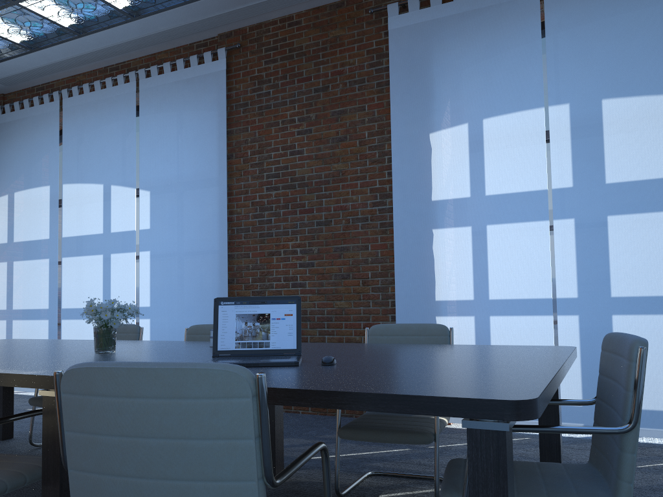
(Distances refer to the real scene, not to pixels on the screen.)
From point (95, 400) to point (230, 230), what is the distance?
15.6 feet

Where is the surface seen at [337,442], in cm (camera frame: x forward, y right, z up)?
(309, 3, -92)

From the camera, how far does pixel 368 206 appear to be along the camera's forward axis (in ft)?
17.5

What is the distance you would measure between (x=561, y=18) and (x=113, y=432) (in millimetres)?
4680

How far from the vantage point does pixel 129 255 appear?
6.53 meters

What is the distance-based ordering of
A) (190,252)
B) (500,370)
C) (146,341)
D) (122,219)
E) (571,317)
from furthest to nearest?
(122,219) → (190,252) → (571,317) → (146,341) → (500,370)

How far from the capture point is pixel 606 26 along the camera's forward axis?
4.45 metres

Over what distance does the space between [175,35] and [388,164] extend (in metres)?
2.86

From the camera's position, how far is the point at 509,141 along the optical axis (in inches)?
186

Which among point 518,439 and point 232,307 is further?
point 518,439

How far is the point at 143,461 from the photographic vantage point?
1.33 metres

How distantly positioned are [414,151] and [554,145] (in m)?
1.17

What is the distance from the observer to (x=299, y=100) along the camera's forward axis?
5.72 metres

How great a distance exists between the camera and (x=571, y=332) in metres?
4.46

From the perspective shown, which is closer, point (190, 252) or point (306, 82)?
point (306, 82)

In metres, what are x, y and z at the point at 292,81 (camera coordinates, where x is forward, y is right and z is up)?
(5.77, -0.39, 1.91)

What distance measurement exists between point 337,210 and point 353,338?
123 centimetres

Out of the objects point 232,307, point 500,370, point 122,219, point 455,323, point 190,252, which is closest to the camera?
point 500,370

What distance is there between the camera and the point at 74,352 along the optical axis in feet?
10.5

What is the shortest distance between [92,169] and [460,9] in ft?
14.8

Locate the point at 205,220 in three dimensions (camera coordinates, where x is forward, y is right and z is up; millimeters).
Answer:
(6078, -1334, 534)

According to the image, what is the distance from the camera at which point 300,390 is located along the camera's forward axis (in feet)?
5.35

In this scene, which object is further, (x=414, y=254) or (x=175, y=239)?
(x=175, y=239)
